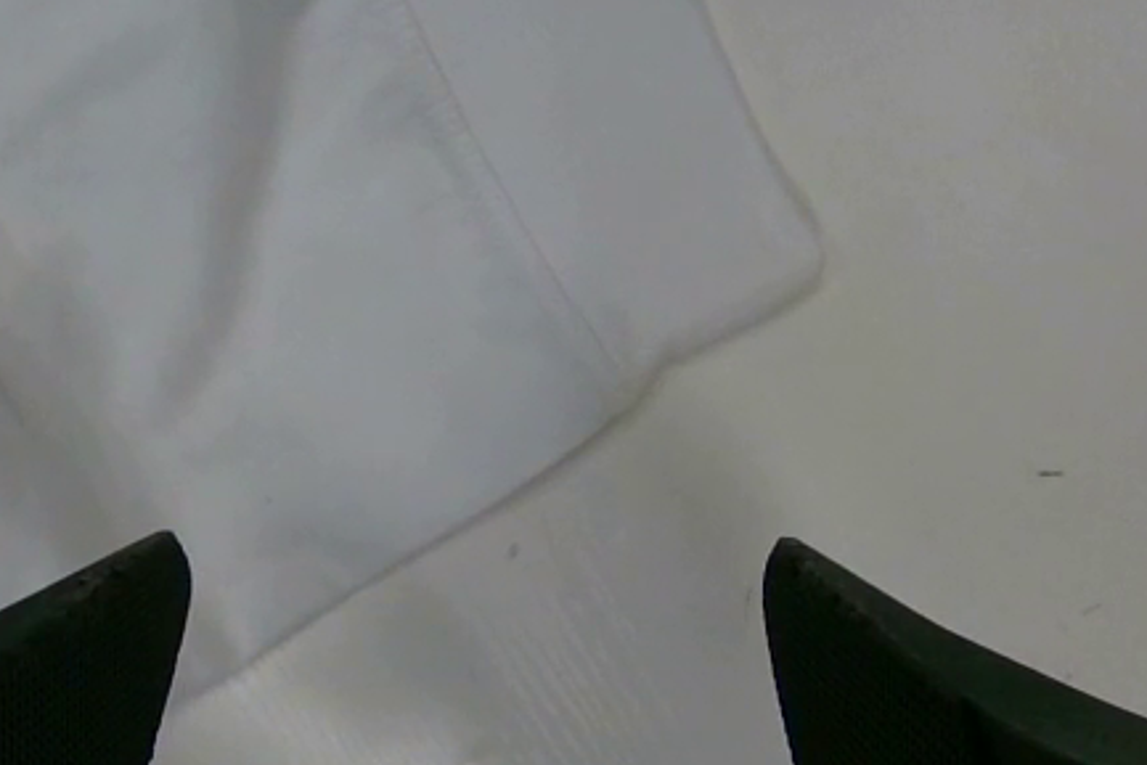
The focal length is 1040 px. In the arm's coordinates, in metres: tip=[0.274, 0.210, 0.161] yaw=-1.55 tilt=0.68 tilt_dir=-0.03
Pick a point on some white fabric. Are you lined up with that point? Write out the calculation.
White fabric: pixel (274, 157)
Spot straight below the gripper: (472, 395)
Gap right in the picture ≈ -0.053 m
Gap up in the picture ≈ 0.064 m
Picture right, in the arm's axes = (cos(yaw), sin(yaw)) = (cos(-1.55), sin(-1.55)) = (0.021, -1.000)
Picture up, in the arm's axes = (-sin(yaw), cos(yaw)) = (1.000, 0.021)
Move = gap right × picture right + gap up × picture up = -0.053 × (0.021, -1.000) + 0.064 × (1.000, 0.021) = (0.063, 0.054) m
New position = tip + move = (0.274, 0.210) + (0.063, 0.054) = (0.337, 0.264) m
Distance to move = √(0.063² + 0.054²) = 0.083 m
Lined up (within 0.02 m)? 0.083 ≥ 0.02, so no
